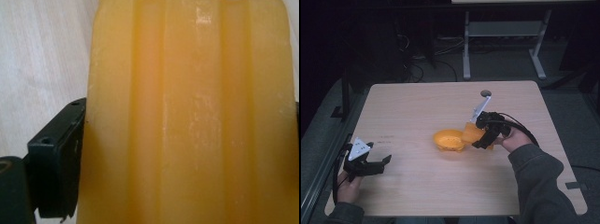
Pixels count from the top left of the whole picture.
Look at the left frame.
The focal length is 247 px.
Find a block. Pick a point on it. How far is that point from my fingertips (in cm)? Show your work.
Where the fingertips would meet: at (180, 106), depth ≈ 11.2 cm
Block: at (187, 114), depth ≈ 7.5 cm
Forward = object depth - fingertip depth = 7.5 - 11.2 = -3.7 cm
Right of the fingertips ≈ -0.1 cm
Down from the fingertips ≈ 0.0 cm
Straight-line distance = √(forward² + right² + down²) = √((-3.7)² + (-0.1)² + 0.0²) = 3.7 cm
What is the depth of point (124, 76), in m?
0.08
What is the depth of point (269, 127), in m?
0.08
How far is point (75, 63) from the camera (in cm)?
19.4
